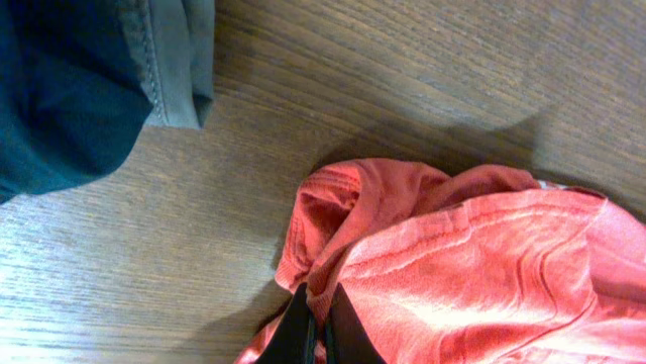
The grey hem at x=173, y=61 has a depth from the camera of 4.2 inches.
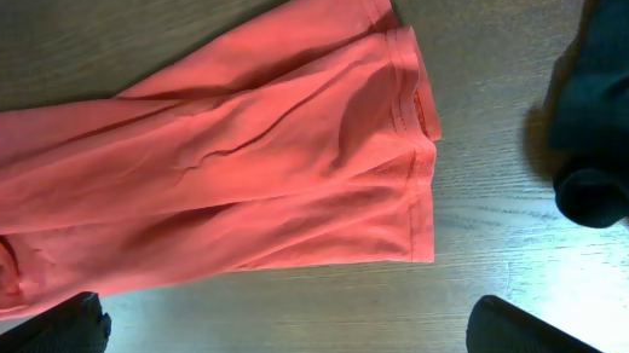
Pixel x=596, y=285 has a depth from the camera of 10.9 inches.
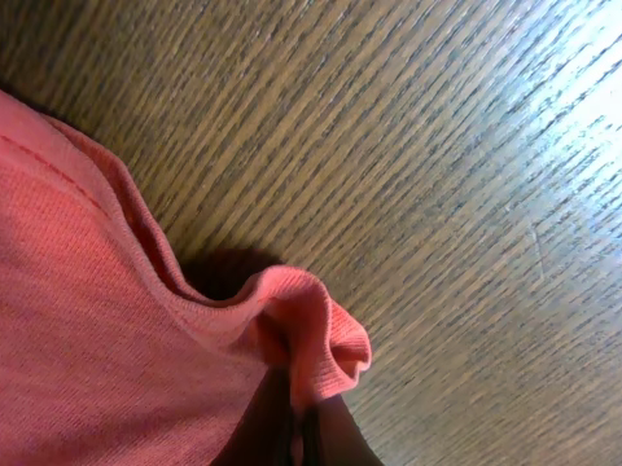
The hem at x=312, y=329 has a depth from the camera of 3.3 inches.
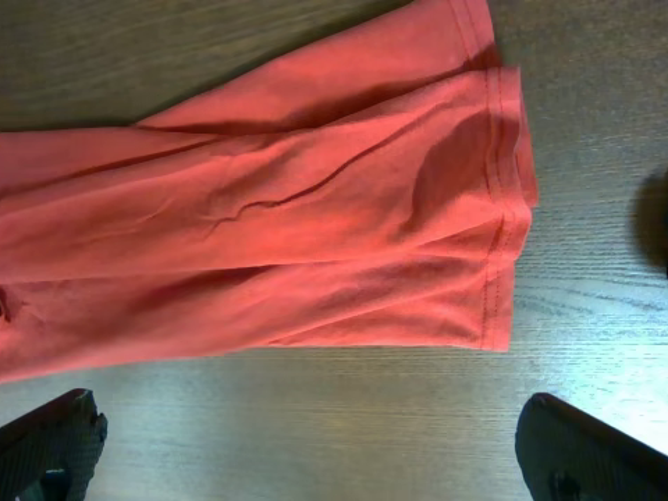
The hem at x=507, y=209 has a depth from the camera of 8.6 inches.
